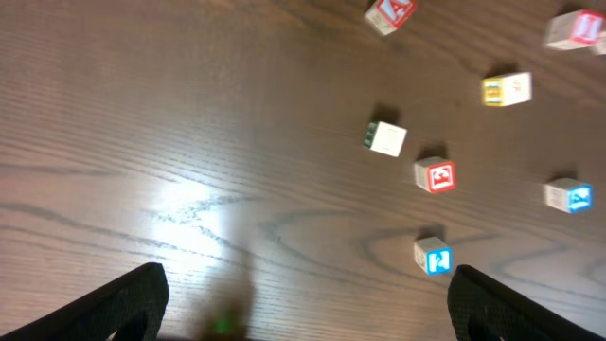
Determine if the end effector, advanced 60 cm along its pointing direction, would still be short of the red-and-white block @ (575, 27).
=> No.
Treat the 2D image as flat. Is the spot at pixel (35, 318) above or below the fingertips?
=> Below.
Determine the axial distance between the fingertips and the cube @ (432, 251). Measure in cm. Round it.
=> 20 cm.
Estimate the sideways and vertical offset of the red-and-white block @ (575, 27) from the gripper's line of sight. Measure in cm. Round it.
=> 27 cm right, 7 cm up.
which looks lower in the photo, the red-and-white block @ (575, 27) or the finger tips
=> The finger tips.
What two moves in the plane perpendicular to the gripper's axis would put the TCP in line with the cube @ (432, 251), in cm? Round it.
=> 14 cm right, 16 cm down.
